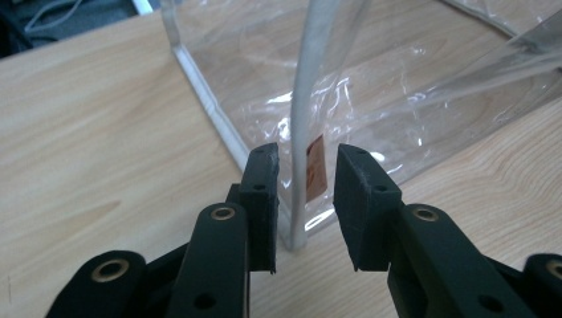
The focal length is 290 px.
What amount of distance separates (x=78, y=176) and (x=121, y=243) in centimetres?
6.1

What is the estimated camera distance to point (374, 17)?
26.0 cm

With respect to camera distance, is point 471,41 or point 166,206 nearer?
point 166,206

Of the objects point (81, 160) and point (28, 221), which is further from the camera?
point (81, 160)

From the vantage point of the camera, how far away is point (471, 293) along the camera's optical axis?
0.049m

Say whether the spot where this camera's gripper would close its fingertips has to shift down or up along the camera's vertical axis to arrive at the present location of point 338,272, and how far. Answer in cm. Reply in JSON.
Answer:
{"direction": "down", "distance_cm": 5.0}

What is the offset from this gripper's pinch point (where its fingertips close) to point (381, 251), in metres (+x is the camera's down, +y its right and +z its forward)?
(0.018, 0.018, -0.033)

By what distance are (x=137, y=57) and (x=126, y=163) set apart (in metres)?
0.112

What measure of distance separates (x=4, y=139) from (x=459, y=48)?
13.96 inches

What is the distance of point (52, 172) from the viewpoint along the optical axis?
7.48 inches

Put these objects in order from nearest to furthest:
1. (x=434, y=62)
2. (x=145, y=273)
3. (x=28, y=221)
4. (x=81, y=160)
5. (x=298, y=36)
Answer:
(x=145, y=273)
(x=28, y=221)
(x=81, y=160)
(x=434, y=62)
(x=298, y=36)

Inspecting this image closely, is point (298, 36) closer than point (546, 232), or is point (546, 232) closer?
point (546, 232)

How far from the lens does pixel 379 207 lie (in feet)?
0.252

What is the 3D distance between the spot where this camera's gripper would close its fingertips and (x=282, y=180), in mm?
63

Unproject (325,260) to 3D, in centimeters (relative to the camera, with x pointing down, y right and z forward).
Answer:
(5.3, 2.3, 15.0)

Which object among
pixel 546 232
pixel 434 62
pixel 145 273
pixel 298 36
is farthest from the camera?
pixel 298 36

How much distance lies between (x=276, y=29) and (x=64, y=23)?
5.674ft

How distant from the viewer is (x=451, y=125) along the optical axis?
0.191 metres

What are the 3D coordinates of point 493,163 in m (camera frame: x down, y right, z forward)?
(0.003, 0.129, 0.173)

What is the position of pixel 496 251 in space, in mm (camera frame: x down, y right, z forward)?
(47, 111, 147)

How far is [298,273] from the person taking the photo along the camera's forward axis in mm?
147

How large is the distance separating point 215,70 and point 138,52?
0.079 meters

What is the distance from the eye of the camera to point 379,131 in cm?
19.1

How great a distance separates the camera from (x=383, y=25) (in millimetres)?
252

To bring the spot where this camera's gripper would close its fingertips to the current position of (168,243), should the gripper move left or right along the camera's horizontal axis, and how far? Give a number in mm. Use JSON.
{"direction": "left", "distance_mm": 72}

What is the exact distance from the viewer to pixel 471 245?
61mm

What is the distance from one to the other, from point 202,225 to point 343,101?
0.536ft
